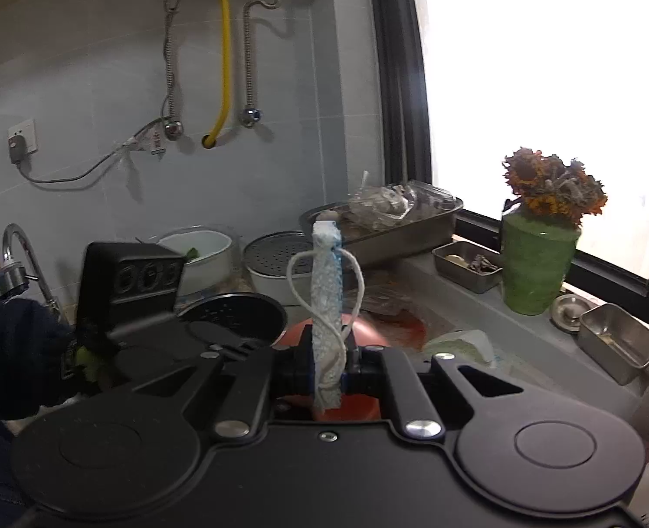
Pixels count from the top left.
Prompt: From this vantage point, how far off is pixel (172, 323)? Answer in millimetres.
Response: About 229 mm.

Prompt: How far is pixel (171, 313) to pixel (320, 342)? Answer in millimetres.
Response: It comes to 175 mm.

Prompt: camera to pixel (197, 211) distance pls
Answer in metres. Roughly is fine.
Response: Pixel (197, 211) sits about 0.79 m away.

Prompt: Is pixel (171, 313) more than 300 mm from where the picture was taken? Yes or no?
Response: no

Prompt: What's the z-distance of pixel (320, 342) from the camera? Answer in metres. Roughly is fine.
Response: 0.11 m.

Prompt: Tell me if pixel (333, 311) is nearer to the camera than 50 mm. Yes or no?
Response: no

